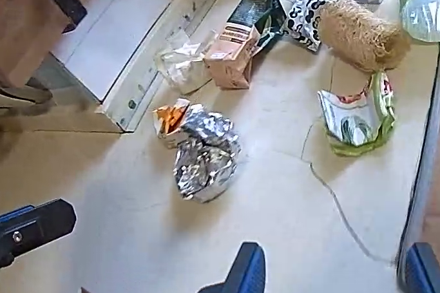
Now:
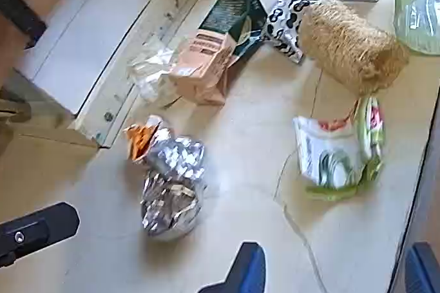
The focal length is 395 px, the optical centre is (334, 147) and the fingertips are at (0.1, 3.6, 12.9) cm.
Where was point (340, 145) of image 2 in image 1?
[357, 113]
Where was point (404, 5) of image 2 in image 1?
[407, 2]
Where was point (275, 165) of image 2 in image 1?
[300, 132]
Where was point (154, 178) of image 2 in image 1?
[187, 147]
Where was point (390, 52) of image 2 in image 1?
[398, 37]
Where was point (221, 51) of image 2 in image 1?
[249, 40]
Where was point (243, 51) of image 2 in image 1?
[264, 44]
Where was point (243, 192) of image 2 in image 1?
[272, 156]
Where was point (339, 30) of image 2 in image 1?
[355, 20]
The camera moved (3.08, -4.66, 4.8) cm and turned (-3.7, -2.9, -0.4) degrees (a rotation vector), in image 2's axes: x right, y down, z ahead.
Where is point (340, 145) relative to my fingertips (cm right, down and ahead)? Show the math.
In image 1: (357, 113)
Lens distortion: small
Without the rotation = (357, 113) rotated by (3.7, 2.9, 0.4) degrees = (378, 87)
Disparity in y = 87 - 145 = -58 px
Pixels from centre = 87 - 147 = -60 px
Depth = (focal length × move down - pixels from centre × move ahead) / disparity = (395 × (-4.66) - (-60) × 4.8) / (-58) = (-1840.7 - (-288)) / (-58) = -1552.7 / (-58) = 26.8 cm
Right of the camera = (x - centre x) × depth / focal length = (340 - 334) × 26.8 / 395 = 0.4 cm
Down from the camera = (y - centre y) × depth / focal length = (145 - 147) × 26.8 / 395 = -0.1 cm
Offset = (right, down, depth) - fingertips = (0.4, -0.1, 26.8) - (0.1, 3.6, 12.9) = (0.3, -3.7, 13.9) cm
Between the fingers? no
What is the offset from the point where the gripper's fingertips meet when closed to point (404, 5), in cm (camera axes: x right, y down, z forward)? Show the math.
In image 1: (407, 2)
Lens distortion: too large to triangulate
Depth by eye ≈ 24.1 cm
Right of the camera ≈ 4.6 cm
Down from the camera ≈ -9.2 cm
Offset = (right, down, depth) - fingertips = (4.6, -9.2, 24.1) - (0.1, 3.6, 12.9) = (4.5, -12.8, 11.2) cm
Between the fingers? no
